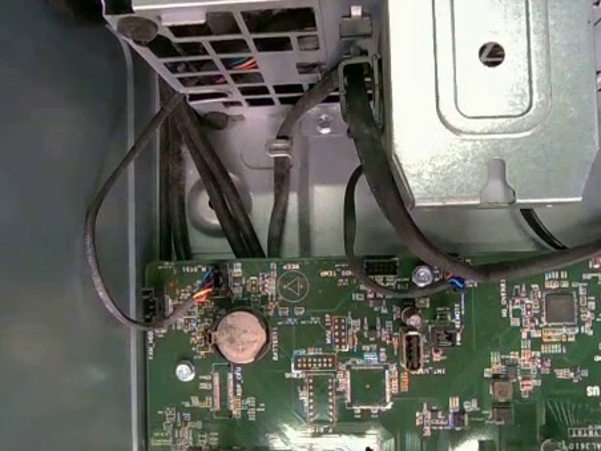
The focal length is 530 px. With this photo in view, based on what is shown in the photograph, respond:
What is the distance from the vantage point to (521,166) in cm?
12.2

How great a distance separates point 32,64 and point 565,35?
0.466 ft

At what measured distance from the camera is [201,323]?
209mm

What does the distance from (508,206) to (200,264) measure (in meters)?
0.125

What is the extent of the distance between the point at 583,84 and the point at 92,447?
0.591 feet

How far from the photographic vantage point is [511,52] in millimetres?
124

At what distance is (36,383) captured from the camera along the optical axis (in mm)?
146

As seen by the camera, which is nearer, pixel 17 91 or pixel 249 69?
pixel 17 91

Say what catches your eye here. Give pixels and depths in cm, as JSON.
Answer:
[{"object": "metal drive cage", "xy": [491, 73], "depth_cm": 12.4}, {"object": "green board", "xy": [331, 326], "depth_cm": 20.4}]

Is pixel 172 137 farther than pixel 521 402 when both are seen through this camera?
Yes

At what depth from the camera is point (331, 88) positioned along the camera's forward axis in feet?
0.606

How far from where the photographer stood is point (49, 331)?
0.506 ft

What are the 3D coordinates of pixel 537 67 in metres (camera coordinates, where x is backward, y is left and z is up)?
(-0.123, -0.056, 0.037)

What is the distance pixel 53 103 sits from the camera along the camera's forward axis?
0.162m

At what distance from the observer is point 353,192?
0.217 m

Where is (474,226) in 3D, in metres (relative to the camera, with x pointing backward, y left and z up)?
(-0.215, -0.071, -0.001)

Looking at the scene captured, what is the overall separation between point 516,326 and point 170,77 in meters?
0.156

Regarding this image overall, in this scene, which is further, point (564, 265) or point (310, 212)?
point (310, 212)
